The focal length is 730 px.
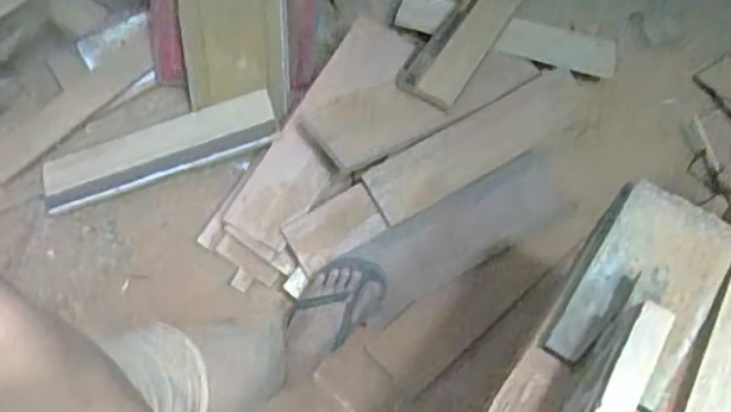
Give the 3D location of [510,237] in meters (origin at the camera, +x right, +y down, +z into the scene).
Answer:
(0.255, 0.056, 1.293)

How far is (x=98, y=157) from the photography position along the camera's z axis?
1.388m

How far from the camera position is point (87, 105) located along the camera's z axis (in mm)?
1466

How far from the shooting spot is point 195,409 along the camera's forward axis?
0.655 m

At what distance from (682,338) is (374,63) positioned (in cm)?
82.2

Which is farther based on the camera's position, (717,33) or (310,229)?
(717,33)

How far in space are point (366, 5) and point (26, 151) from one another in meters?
0.749

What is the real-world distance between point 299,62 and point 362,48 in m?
0.335

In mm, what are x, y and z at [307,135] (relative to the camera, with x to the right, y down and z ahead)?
(-105, -129, 1335)

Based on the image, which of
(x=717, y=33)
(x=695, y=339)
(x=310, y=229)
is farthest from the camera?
(x=717, y=33)

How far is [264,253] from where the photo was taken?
1312 mm

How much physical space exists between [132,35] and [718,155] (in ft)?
3.777

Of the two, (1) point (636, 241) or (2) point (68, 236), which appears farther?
(2) point (68, 236)

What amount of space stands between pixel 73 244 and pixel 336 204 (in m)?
0.504

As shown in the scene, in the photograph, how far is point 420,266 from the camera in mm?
1296

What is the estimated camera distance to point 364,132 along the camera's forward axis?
4.358ft

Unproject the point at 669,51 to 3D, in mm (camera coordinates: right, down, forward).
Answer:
(626, -317, 1510)

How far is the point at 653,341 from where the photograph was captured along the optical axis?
0.597 m

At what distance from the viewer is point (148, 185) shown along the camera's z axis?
1350mm

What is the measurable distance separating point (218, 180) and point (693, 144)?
899 millimetres

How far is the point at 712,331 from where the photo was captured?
2.263ft

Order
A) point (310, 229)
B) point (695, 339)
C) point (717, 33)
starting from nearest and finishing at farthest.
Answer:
1. point (695, 339)
2. point (310, 229)
3. point (717, 33)

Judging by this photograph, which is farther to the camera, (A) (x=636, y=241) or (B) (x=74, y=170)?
(B) (x=74, y=170)
